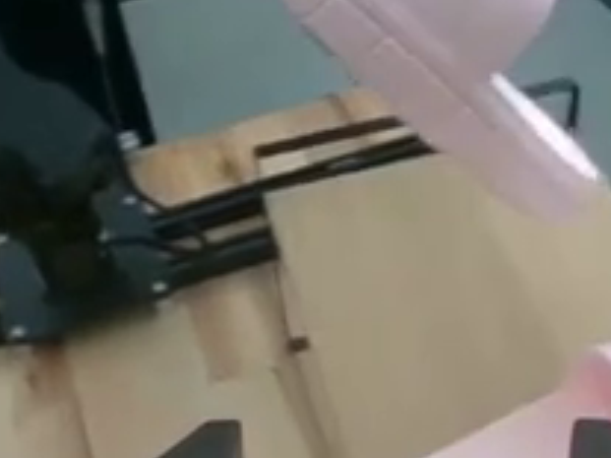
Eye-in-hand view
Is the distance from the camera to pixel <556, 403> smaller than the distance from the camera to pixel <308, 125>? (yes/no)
Yes
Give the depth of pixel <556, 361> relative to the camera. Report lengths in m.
0.469
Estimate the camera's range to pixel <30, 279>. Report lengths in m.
0.734
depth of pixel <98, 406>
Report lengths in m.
0.671
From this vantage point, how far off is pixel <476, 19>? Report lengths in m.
0.274
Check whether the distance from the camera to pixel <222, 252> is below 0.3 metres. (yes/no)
No
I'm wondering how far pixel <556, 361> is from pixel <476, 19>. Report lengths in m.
0.245
